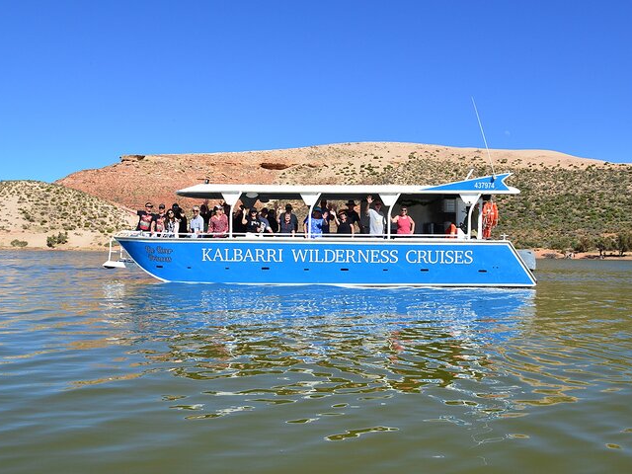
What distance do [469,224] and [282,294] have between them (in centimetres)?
547

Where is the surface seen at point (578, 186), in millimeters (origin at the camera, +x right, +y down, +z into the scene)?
(25835, -5011, 64386)

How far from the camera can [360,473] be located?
154 inches

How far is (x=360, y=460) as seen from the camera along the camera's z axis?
162 inches

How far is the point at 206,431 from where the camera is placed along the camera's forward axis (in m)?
4.65

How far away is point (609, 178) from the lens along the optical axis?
65.9 meters

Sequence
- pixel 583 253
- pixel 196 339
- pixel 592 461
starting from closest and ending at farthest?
pixel 592 461, pixel 196 339, pixel 583 253

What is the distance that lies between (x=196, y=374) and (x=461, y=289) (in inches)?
435

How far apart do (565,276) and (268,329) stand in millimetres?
17076

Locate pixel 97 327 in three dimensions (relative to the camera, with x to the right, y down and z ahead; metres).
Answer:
(-3.15, 1.30, 9.37)

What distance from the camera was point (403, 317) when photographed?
428 inches

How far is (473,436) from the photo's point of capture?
461 cm

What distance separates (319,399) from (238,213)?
1205 centimetres

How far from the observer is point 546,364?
7.11 metres

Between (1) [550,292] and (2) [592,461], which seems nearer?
(2) [592,461]

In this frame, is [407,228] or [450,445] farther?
[407,228]

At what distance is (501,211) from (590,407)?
5292 centimetres

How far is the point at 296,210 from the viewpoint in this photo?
49.3 meters

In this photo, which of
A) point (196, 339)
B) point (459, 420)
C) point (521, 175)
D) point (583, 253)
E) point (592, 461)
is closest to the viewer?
point (592, 461)

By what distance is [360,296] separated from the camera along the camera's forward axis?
14.2 m

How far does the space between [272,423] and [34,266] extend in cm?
2376

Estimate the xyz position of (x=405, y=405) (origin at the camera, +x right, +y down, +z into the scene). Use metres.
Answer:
(0.74, 1.39, 5.38)

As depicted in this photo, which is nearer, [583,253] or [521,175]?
[583,253]
